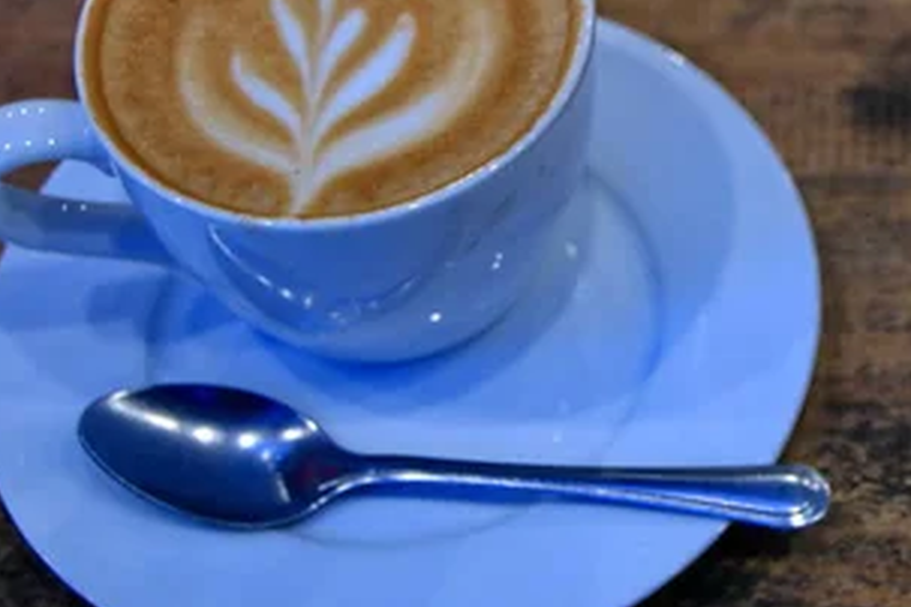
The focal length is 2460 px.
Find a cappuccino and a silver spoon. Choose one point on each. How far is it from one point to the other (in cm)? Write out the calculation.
Cappuccino: pixel (329, 31), depth: about 43.6 cm
Silver spoon: pixel (314, 470), depth: about 43.3 cm
Difference in the image plane: about 7.8 cm
Depth difference = 43.6 - 43.3 = 0.3 cm
Total distance = sqrt(difference in the image plane^2 + depth difference^2) = sqrt(7.8^2 + 0.3^2) = 7.8 cm
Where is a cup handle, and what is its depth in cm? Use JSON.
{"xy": [34, 208], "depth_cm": 43.9}
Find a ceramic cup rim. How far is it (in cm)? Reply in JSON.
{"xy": [374, 211], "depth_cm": 40.7}
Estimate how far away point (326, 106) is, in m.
0.427
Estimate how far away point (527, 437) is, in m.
0.445
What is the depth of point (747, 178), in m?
0.475
